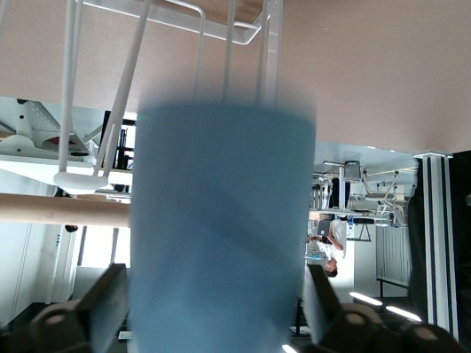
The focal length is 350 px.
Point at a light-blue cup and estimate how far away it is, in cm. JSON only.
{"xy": [220, 221], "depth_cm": 10.6}
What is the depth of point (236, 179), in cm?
10.6
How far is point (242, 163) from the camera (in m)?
0.106
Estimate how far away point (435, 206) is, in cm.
74.4
